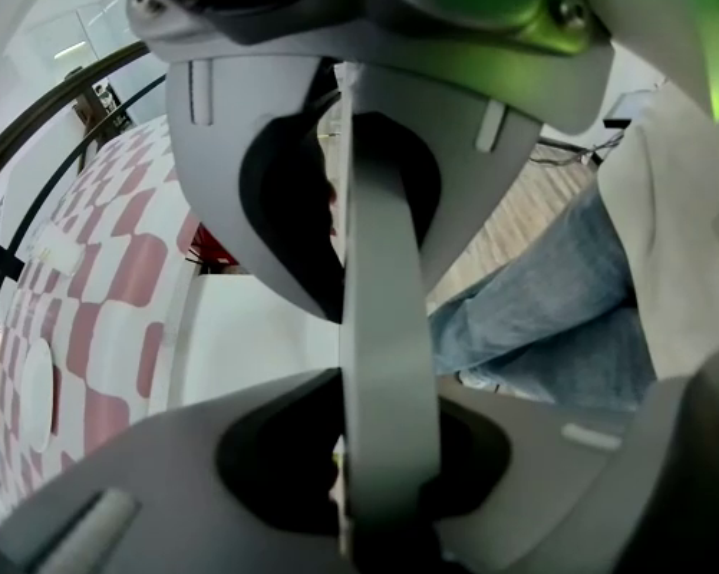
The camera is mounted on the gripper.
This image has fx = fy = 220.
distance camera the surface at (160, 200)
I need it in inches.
The depth is 8.1 inches.
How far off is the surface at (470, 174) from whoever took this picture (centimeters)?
It's about 5.8 centimeters away.
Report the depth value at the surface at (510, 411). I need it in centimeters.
Close to 4.4 centimeters.
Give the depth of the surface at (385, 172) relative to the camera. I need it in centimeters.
About 5.8 centimeters from the camera.
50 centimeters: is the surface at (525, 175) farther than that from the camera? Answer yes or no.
yes
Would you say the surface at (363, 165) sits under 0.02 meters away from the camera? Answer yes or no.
no
